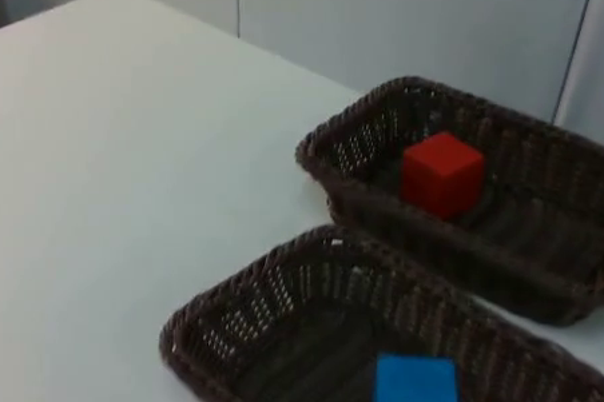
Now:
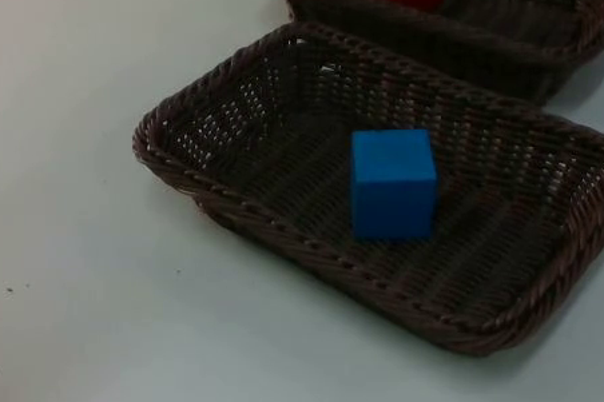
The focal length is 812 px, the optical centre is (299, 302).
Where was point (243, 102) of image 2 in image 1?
[273, 298]
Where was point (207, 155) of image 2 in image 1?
[231, 350]
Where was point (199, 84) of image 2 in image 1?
[232, 282]
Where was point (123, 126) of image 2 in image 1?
[152, 299]
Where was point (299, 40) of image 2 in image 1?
[335, 241]
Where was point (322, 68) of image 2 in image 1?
[354, 269]
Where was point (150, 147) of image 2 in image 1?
[175, 350]
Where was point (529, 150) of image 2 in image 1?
[554, 390]
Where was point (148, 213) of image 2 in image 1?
[166, 401]
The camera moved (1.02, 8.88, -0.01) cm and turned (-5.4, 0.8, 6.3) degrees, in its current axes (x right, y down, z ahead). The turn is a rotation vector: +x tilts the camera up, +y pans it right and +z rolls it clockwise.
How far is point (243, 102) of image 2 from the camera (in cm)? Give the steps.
Match in image 1: (273, 298)
Lens distortion: small
Corrected for the turn = (273, 298) rotated by (5.4, -0.8, -6.3) degrees = (257, 225)
Shift in y = 225 - 102 = 123 px
Pixels from centre = 225 - 302 = -77 px
Depth = (focal length × move down - pixels from centre × move ahead) / shift = (812 × 8.88 - (-77) × (-0.01)) / 123 = (7210.56 - 0.77) / 123 = 7209.79 / 123 = 58.6 cm
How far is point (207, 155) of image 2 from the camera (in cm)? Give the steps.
Match in image 1: (231, 350)
Lens distortion: small
Corrected for the turn = (231, 350) rotated by (5.4, -0.8, -6.3) degrees = (221, 281)
Shift in y = 281 - 155 = 126 px
Pixels from centre = 281 - 302 = -21 px
Depth = (focal length × move down - pixels from centre × move ahead) / shift = (812 × 8.88 - (-21) × (-0.01)) / 126 = (7210.56 - 0.21) / 126 = 7210.35 / 126 = 57.2 cm
